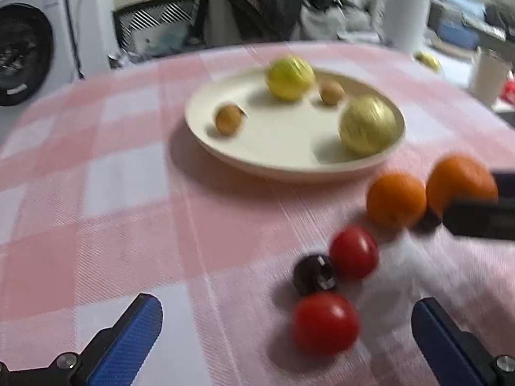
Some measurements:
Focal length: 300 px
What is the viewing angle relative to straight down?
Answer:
47°
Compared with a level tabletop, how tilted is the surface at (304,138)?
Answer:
1°
